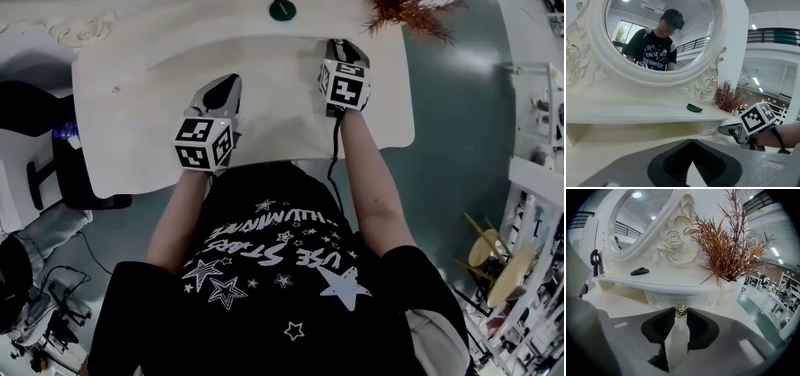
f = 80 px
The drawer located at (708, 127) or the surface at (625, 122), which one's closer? the surface at (625, 122)
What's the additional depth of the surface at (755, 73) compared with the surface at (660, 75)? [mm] 2468 mm
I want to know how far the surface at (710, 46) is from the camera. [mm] 316 mm
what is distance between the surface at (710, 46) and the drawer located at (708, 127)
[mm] 353 mm
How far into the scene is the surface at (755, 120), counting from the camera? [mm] 139 mm
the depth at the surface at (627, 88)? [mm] 195 mm
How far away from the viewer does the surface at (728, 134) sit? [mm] 213 mm
